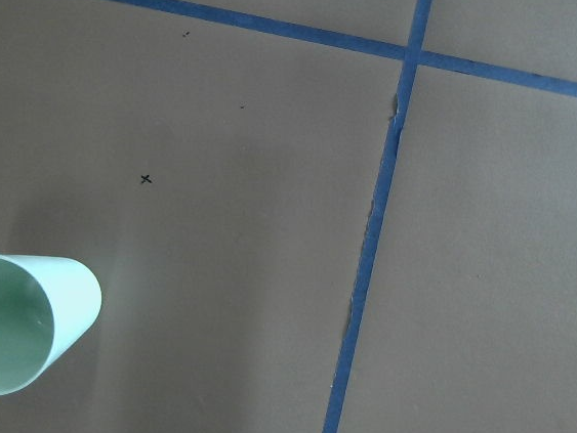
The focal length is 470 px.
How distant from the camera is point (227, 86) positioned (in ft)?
1.093

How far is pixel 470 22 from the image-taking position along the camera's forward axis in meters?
0.327

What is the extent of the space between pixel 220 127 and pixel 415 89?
0.139 meters

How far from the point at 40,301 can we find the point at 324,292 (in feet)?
0.651

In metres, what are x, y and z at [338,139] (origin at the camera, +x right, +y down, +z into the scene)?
(0.035, -0.054, 0.331)

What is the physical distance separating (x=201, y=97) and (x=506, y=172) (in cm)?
22.0

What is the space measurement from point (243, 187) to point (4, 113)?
0.177 m

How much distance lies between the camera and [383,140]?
33.1 centimetres

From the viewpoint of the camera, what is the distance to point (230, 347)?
0.337 meters

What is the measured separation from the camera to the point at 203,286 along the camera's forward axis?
0.336m

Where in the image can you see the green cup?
(19,323)

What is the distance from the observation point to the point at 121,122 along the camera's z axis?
33.6 cm

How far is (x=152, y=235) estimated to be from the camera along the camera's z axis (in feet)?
1.105

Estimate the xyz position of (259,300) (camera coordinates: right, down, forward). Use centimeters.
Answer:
(-2.0, 5.9, 33.6)

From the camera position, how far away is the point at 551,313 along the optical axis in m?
0.330
